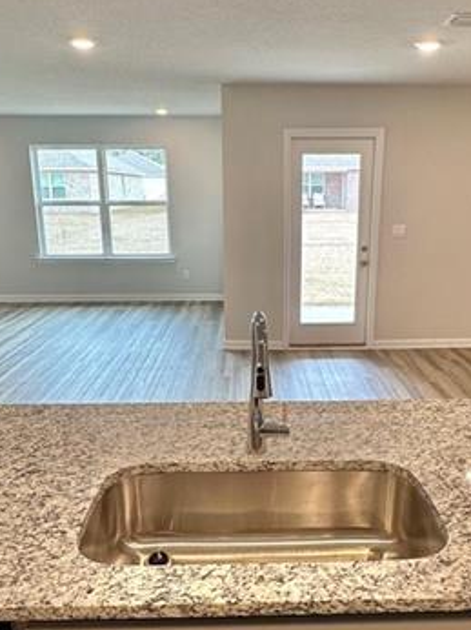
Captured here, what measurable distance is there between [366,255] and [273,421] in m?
3.99

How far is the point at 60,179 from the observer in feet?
25.3

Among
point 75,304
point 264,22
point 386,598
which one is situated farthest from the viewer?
point 75,304

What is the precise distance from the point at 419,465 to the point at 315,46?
3167mm

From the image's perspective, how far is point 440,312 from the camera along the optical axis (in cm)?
539

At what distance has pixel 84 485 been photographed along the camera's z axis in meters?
1.27

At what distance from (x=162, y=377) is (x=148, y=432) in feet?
10.6

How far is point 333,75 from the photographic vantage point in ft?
15.1

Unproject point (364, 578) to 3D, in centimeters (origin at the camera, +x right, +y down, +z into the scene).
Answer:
(23, 47, 93)

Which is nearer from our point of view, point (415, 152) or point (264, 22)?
point (264, 22)

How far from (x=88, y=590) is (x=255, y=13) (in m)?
2.97

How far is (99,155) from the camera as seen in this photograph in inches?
299

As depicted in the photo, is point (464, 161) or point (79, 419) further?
point (464, 161)

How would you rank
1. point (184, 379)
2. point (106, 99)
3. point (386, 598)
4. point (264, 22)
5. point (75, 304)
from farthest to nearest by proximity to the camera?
point (75, 304) > point (106, 99) > point (184, 379) > point (264, 22) > point (386, 598)

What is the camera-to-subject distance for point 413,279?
17.4 feet

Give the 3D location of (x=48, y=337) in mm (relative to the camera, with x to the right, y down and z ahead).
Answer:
(-2046, 274, 6138)

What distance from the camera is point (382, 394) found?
4.27 meters

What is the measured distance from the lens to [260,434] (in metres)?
1.46

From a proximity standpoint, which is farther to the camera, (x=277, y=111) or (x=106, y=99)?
(x=106, y=99)

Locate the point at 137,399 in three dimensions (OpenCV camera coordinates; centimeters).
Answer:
(-75, 67, 424)

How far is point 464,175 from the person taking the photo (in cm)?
511

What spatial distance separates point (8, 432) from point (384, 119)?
452 cm

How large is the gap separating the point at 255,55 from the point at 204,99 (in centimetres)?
207
